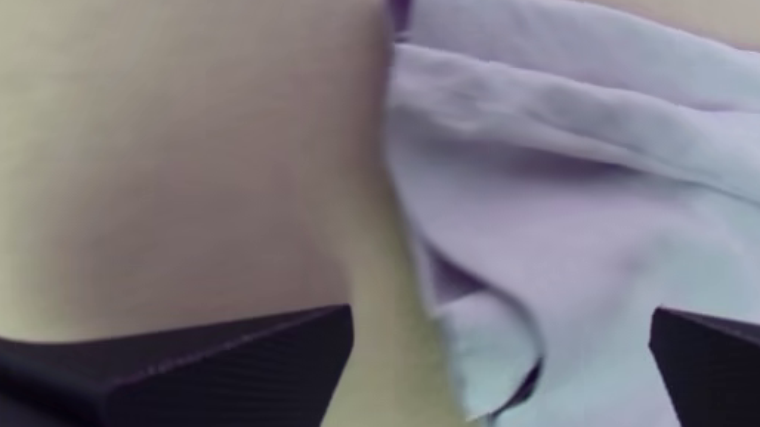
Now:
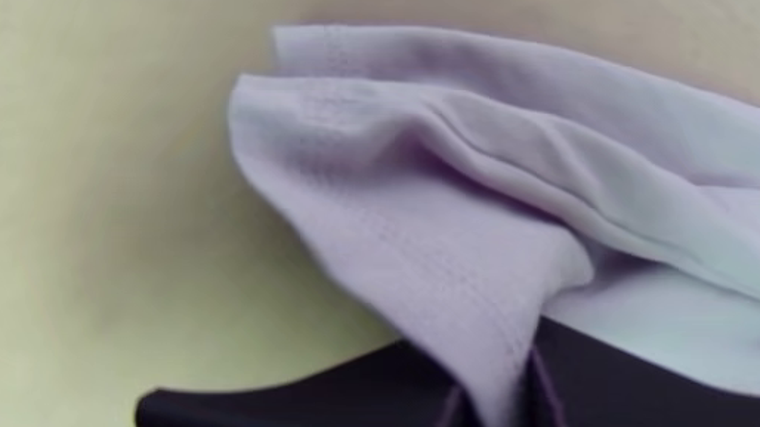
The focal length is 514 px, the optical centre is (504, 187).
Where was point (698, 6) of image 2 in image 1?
out of view
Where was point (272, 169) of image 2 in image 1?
moved
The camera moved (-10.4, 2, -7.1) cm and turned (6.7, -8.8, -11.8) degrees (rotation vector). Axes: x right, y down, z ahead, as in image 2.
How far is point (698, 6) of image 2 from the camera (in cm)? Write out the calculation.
Same point in image 1: out of view, so can't triangulate
Estimated depth ~ 22.2 cm
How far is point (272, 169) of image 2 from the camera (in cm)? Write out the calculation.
Same point in image 1: it moved, so can't triangulate
Estimated depth ~ 11.4 cm
